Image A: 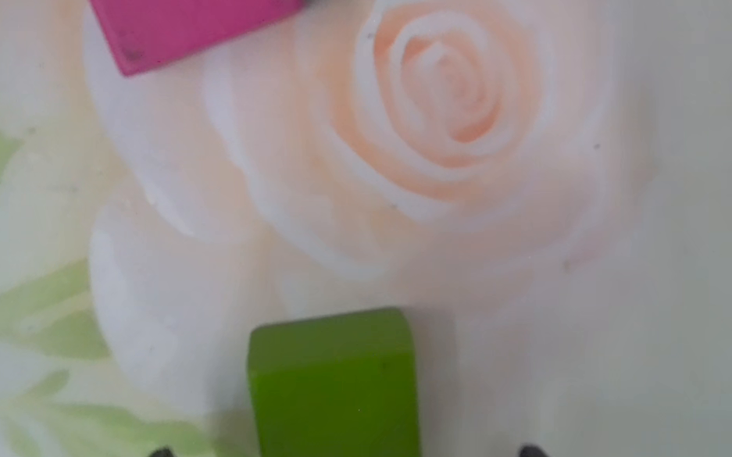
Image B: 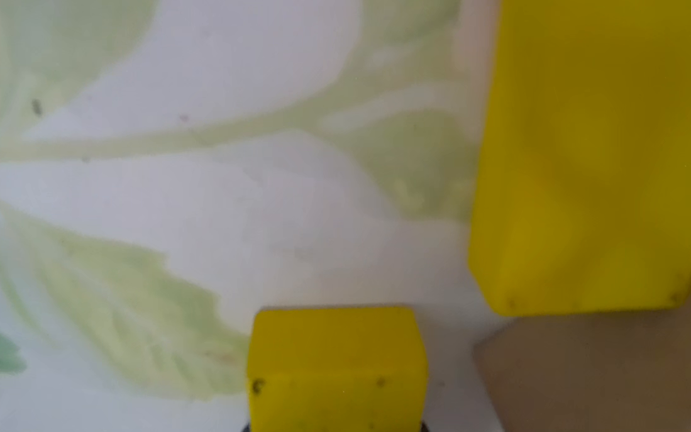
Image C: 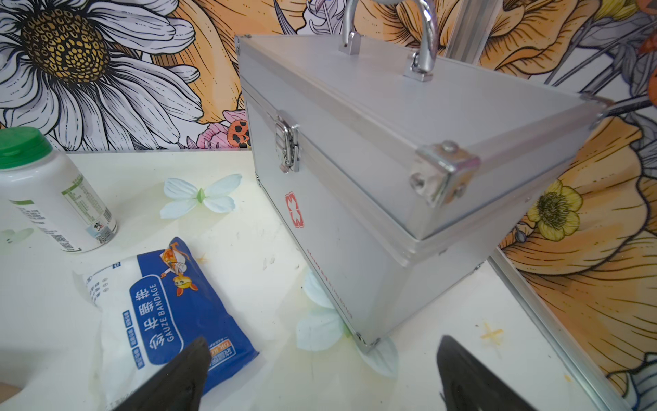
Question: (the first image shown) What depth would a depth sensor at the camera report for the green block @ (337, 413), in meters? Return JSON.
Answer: {"estimate_m": 0.100}

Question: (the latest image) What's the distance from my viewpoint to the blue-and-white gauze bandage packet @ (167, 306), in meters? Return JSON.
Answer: {"estimate_m": 0.171}

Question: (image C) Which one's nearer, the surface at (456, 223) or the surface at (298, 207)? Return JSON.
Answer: {"estimate": "surface at (456, 223)"}

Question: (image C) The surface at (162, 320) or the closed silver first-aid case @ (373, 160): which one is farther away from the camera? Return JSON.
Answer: {"estimate": "surface at (162, 320)"}

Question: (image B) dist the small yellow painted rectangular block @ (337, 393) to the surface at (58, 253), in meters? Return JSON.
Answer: {"estimate_m": 0.056}

